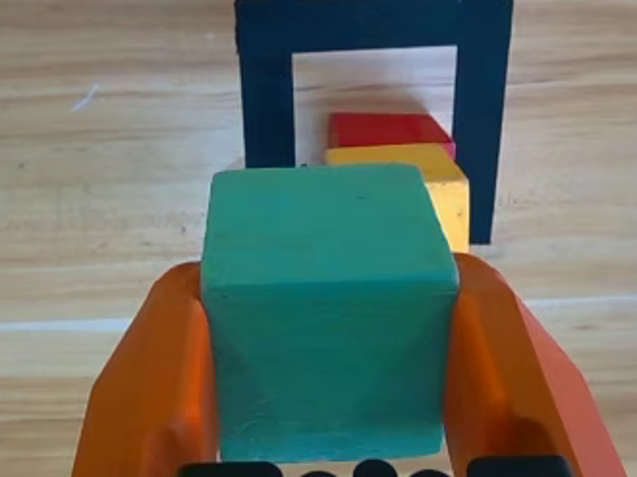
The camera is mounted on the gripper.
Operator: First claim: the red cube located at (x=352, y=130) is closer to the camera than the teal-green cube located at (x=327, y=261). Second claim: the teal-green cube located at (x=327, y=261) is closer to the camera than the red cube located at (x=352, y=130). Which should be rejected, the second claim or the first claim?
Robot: the first claim
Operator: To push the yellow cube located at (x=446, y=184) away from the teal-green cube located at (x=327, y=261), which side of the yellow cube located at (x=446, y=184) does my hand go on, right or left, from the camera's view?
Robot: left
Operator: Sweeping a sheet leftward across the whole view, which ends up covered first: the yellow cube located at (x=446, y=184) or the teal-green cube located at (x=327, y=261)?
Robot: the yellow cube
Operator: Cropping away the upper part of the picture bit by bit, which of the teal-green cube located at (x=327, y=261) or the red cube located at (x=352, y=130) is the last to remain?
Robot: the teal-green cube
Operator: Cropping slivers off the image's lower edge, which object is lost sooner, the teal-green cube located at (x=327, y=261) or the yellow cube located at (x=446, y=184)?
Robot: the teal-green cube
